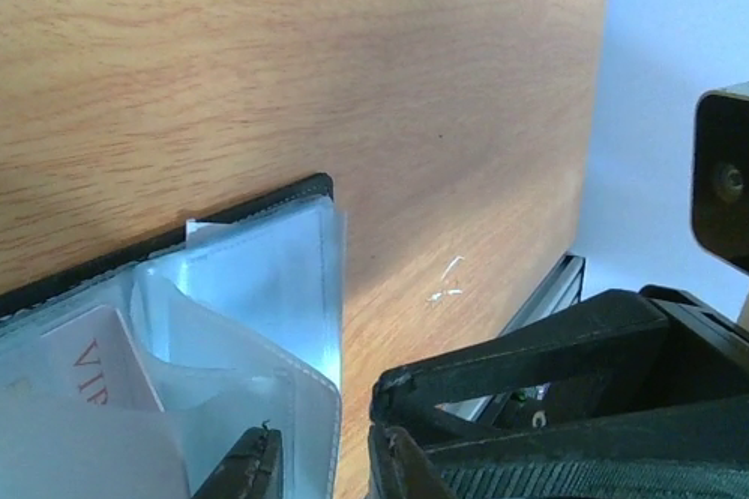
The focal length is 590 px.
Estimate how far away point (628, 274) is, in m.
0.652
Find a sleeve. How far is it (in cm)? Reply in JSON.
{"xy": [273, 272], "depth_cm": 16.2}
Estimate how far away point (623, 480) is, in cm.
10.9
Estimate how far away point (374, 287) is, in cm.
24.0
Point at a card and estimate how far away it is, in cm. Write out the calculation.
Pixel: (102, 356)
Endpoints: (59, 390), (136, 355)
Apparent size = sqrt((136 - 59)^2 + (390 - 355)^2) = 85 px
Real size: about 1.7 cm
Distance = focal length * real size / apparent size = 590 * 1.7 / 85 = 11.8 cm
